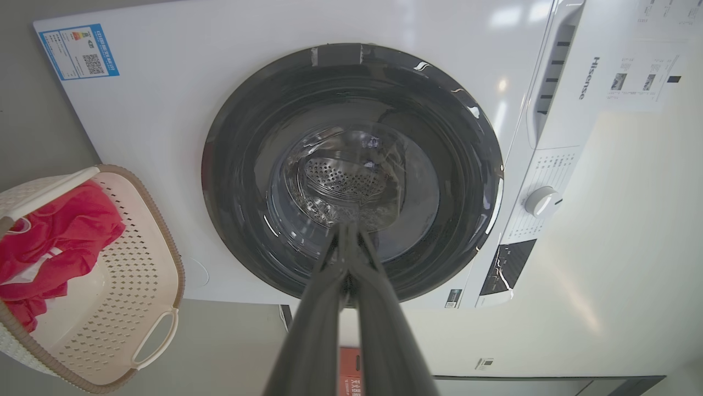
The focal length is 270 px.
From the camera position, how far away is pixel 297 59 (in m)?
0.350

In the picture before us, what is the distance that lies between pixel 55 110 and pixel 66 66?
0.252ft

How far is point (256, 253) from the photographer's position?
525mm

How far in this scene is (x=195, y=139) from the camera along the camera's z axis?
442mm

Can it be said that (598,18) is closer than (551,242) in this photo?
Yes

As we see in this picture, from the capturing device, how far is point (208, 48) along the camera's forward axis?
368 millimetres

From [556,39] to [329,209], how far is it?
17.21 inches

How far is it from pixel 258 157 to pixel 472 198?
0.353 meters

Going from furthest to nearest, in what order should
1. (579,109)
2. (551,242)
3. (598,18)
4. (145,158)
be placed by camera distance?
(551,242) > (145,158) > (579,109) > (598,18)

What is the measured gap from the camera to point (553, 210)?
0.479 meters

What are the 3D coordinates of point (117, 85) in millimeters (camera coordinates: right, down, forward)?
(-360, -158, 404)

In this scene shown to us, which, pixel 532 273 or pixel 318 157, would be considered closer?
pixel 318 157

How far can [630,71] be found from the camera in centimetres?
36.6

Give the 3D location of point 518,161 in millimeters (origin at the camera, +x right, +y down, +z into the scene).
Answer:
(275, -42, 437)

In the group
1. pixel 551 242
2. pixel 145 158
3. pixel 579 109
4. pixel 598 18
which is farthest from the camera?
pixel 551 242

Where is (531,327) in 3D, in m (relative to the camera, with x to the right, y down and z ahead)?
(0.526, 0.406, 0.760)

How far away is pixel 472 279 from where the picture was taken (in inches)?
23.23

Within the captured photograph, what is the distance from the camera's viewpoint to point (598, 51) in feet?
1.136

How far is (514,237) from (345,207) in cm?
33.7

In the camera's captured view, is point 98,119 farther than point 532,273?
No

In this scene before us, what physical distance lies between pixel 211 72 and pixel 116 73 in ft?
0.506

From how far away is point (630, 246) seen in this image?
0.567 m

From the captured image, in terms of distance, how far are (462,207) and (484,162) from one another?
3.33 inches
